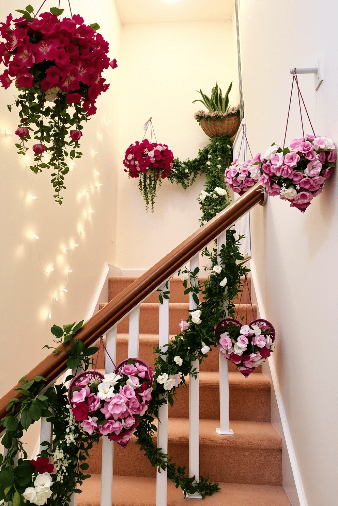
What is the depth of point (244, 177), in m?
2.211
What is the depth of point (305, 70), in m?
1.288
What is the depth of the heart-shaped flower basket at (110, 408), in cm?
130.1
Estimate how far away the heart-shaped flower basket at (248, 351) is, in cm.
174.1
